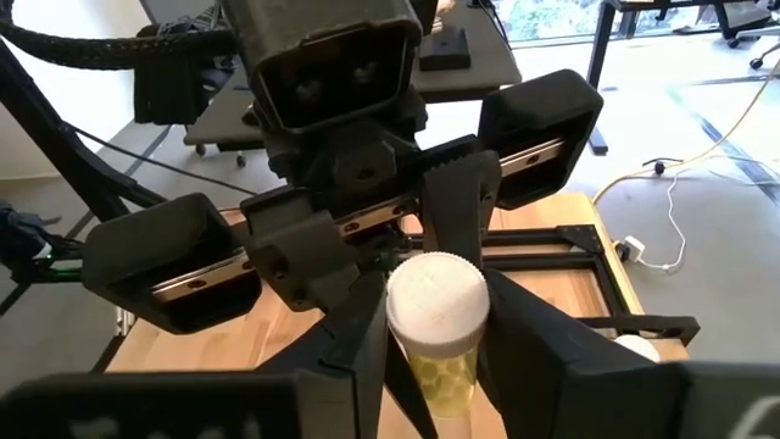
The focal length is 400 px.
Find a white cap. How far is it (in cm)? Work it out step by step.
Position in the image: (436, 285)
Endpoints: (438, 253), (438, 357)
Size in pixels = 357 - 253 = 104 px
Real size ≈ 2.5 cm
Depth = focal length × real size / size in pixels = 400 × 2.5 / 104 = 9.6 cm
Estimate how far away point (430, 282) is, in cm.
9.7
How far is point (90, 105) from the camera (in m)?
2.643
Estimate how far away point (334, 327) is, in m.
0.073
